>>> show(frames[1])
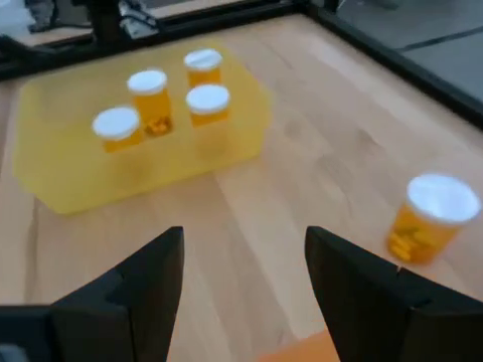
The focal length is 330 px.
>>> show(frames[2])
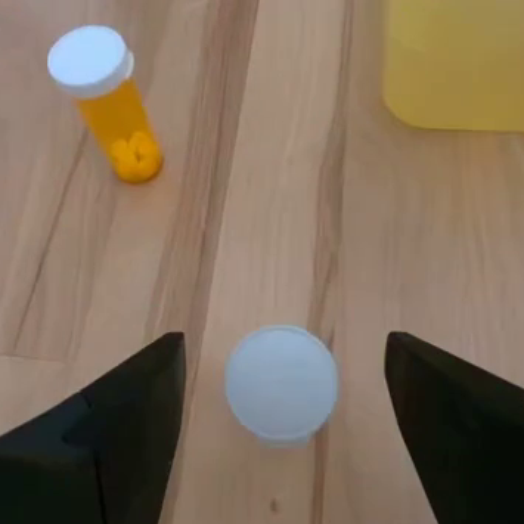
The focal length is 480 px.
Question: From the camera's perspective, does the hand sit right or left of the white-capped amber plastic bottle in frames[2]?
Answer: right

